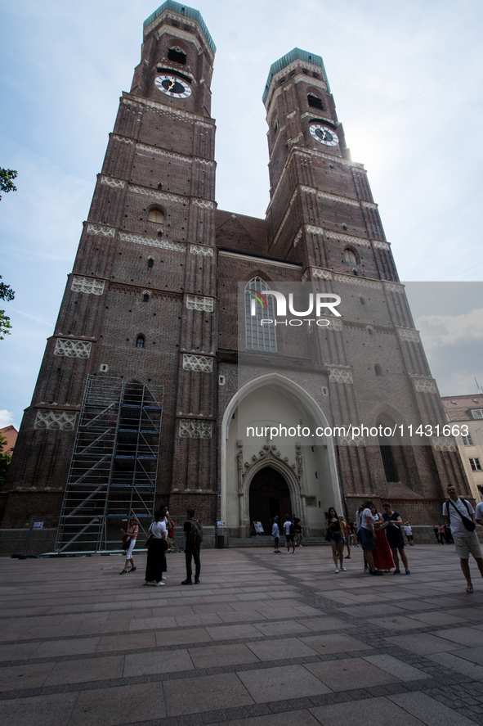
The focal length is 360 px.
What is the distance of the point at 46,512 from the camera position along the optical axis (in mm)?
13164

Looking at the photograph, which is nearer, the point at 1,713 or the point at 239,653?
the point at 1,713

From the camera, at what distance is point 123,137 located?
23.1 metres

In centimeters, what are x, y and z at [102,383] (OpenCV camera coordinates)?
(-620, 91, 1617)

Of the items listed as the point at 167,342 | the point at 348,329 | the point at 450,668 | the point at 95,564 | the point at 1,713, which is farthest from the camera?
the point at 348,329

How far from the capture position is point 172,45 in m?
30.2

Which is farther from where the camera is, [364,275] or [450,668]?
[364,275]

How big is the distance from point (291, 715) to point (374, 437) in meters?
18.1

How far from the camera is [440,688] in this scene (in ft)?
8.14

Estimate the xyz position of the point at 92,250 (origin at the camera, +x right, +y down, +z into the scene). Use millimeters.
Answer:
(-7706, -5843, 18781)

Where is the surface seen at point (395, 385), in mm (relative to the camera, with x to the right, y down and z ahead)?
(8994, 1285, 21109)

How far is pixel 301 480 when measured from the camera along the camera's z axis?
1847 cm

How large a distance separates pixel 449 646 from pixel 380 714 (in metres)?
1.53

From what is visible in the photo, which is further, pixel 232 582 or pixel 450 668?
pixel 232 582

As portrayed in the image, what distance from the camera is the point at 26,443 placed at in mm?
13805

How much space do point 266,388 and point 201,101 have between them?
23.5 meters

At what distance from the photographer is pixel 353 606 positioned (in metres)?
4.75

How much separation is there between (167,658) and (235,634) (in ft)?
2.90

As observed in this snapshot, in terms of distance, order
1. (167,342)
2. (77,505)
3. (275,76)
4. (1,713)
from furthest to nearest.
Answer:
(275,76) → (167,342) → (77,505) → (1,713)

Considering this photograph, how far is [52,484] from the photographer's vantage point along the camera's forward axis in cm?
1355

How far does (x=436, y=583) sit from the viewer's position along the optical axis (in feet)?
20.9

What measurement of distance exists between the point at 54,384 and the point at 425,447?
61.0ft

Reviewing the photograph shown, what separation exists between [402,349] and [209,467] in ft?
46.2
